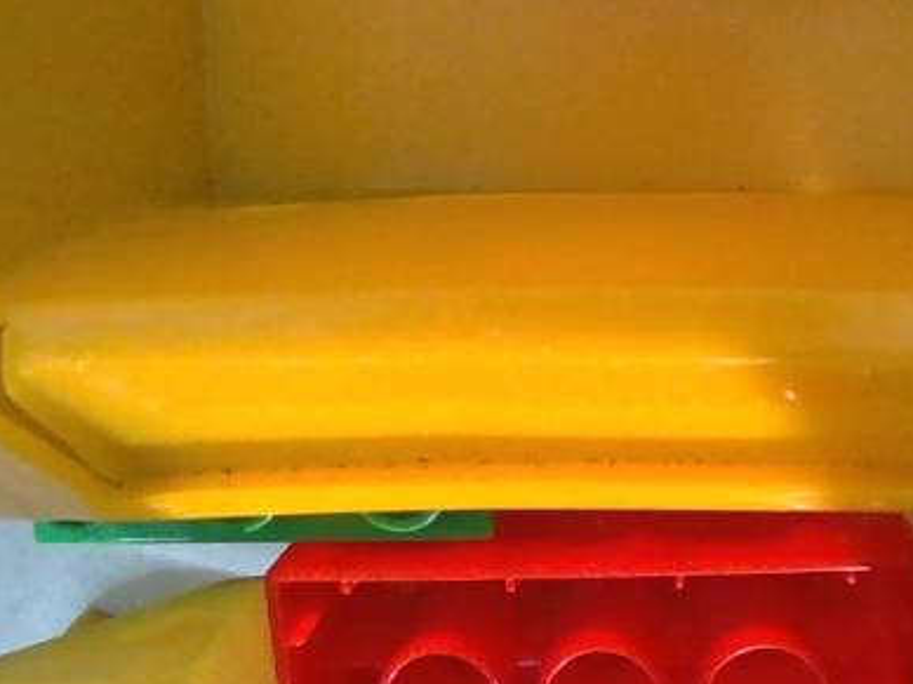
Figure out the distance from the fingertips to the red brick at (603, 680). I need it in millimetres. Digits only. 6
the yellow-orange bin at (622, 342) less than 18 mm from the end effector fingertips No
